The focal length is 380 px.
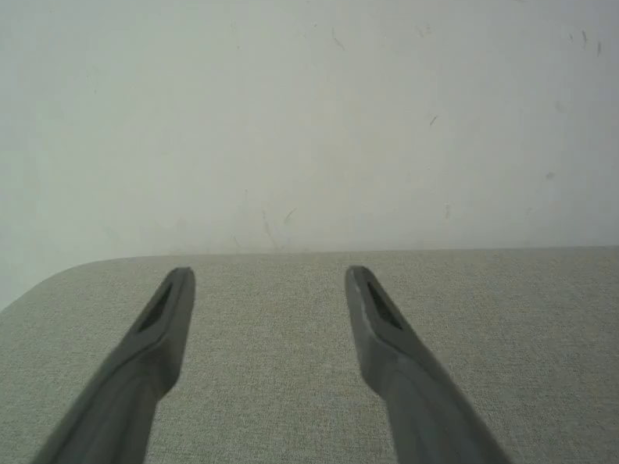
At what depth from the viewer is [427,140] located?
49.5 cm

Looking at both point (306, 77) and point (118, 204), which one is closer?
point (306, 77)

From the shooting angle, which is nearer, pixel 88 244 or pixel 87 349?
pixel 87 349

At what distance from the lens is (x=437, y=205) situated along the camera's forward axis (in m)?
0.539

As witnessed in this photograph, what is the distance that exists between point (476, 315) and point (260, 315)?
181mm

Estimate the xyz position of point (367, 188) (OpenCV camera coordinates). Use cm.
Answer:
(7.9, -6.0, 53.5)

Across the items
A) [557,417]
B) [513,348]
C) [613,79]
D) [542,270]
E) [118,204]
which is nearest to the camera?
[557,417]

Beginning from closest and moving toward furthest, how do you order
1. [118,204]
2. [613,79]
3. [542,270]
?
[542,270] → [613,79] → [118,204]

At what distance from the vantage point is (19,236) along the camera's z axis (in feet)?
2.048

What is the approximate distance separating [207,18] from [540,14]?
1.213ft

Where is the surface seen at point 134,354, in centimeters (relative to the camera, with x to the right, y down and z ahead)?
(-3.6, 2.5, 7.7)

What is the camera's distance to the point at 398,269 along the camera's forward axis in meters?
0.402

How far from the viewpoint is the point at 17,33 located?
45.8cm

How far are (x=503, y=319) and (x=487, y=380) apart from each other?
7.1cm

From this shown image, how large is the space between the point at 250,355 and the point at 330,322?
2.84 inches

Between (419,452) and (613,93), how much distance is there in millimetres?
544

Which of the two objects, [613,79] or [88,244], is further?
[88,244]

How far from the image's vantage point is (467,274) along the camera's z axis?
1.236 feet

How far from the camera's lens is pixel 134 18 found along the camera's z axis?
0.442 m

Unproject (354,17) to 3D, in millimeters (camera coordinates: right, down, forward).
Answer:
(50, -242, 428)

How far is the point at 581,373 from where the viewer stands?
0.838 ft

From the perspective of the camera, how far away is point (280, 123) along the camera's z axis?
0.497 m

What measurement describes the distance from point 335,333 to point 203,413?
0.384ft
